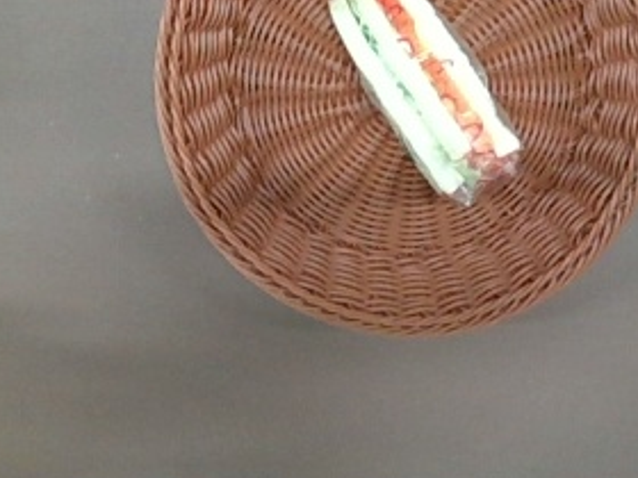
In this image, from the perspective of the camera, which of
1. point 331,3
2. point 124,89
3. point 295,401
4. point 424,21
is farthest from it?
point 295,401

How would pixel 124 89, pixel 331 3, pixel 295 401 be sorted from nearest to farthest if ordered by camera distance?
pixel 331 3
pixel 124 89
pixel 295 401

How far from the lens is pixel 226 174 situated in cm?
54.8

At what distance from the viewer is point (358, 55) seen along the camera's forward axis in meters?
0.487

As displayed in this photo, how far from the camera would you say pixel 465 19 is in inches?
20.58

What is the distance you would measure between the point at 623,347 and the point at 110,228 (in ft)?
1.163

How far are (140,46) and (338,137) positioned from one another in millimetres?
136

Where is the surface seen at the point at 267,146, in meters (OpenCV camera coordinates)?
(-0.032, -0.058, 0.560)

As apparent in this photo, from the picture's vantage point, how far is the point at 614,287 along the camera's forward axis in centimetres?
57.9

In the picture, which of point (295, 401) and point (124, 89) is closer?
point (124, 89)

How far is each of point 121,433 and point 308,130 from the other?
260 mm

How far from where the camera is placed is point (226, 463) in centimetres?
63.8

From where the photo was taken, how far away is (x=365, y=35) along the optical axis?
48.8 cm

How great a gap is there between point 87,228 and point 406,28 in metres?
0.257

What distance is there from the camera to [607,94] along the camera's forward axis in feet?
1.709

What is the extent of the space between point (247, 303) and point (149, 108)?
0.144 m

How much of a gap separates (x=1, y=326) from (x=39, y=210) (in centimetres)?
9.0

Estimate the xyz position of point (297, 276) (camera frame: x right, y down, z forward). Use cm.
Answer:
(-1.3, 2.3, 54.9)

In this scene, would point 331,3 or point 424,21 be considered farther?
point 331,3

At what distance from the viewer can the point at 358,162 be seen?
0.557 meters

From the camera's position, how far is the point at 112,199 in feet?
1.932

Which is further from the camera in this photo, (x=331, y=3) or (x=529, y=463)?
(x=529, y=463)

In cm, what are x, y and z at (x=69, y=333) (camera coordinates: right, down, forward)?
(-17.1, 6.6, 61.8)
